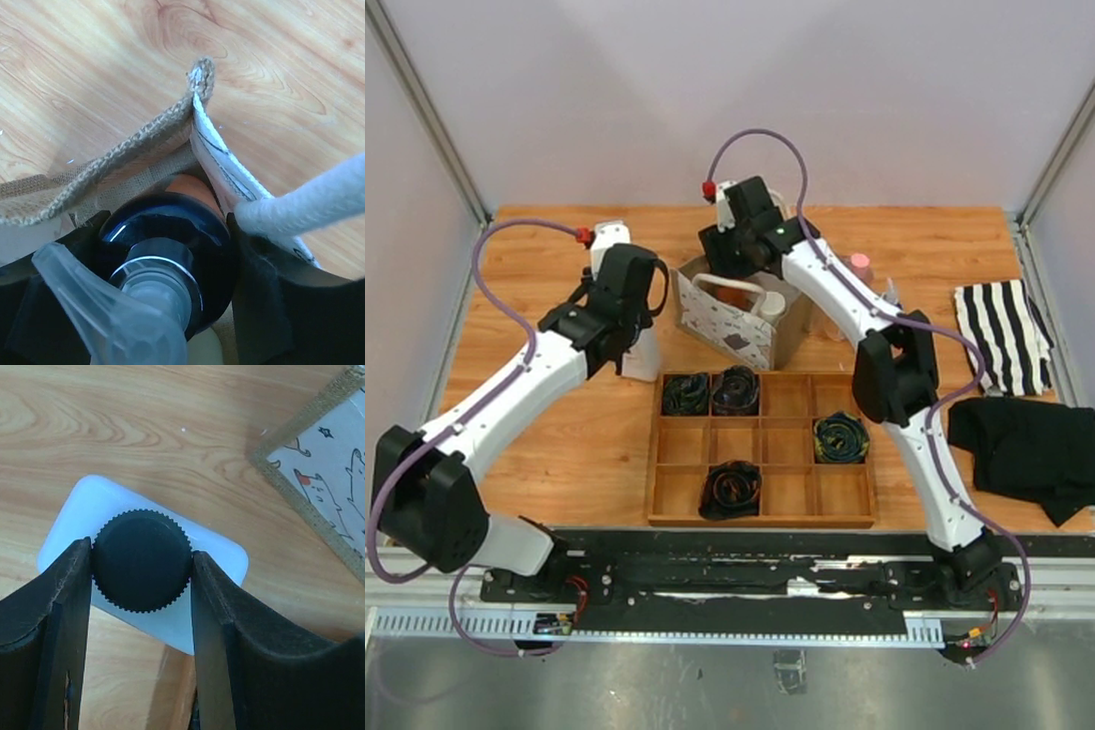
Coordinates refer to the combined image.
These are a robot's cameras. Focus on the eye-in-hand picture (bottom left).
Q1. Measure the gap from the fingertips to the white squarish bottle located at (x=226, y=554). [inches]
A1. Approx. 1.4 inches

